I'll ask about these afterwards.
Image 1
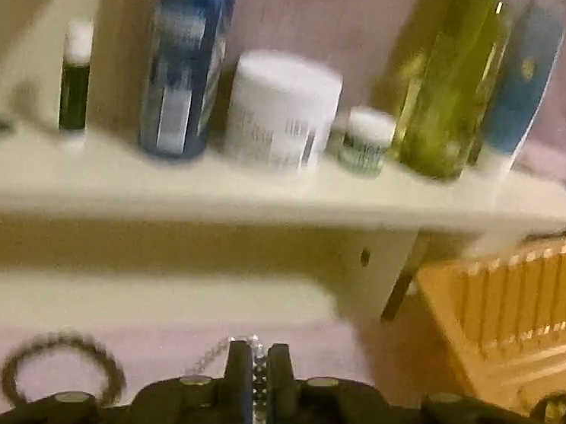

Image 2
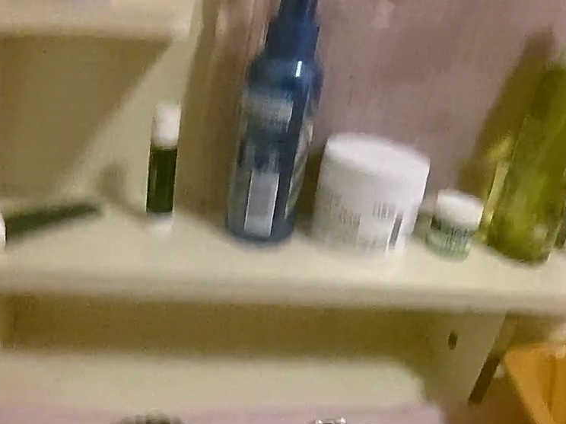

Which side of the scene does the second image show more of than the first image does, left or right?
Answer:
Left
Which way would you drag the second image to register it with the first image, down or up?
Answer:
Up
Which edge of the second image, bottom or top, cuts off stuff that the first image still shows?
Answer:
Bottom
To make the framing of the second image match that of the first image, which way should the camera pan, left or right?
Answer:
Right
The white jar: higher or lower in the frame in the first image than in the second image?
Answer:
Higher
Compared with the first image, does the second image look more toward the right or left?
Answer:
Left
